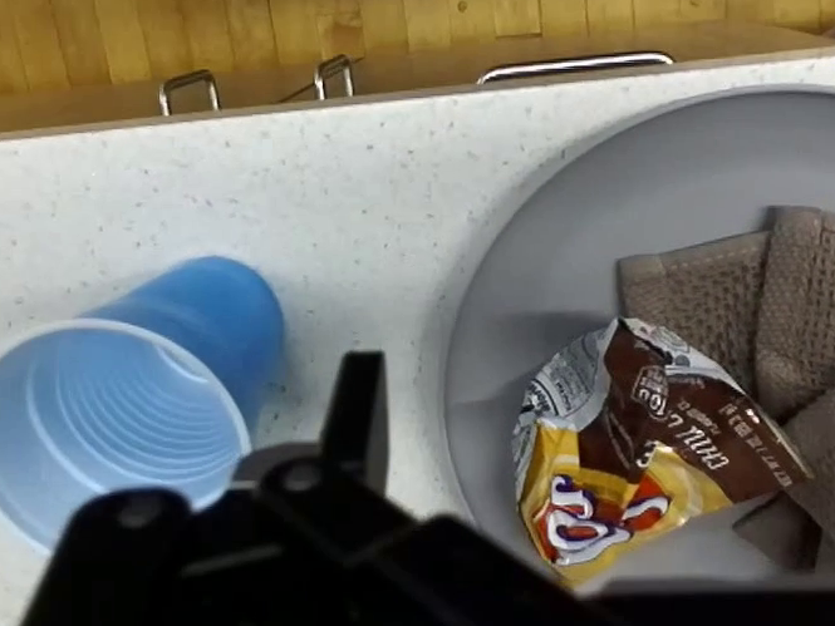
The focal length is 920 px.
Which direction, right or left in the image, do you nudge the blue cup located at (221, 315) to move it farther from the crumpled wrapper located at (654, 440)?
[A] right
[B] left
[B]
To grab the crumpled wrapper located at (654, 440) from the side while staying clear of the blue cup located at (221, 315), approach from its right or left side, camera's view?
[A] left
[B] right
[B]
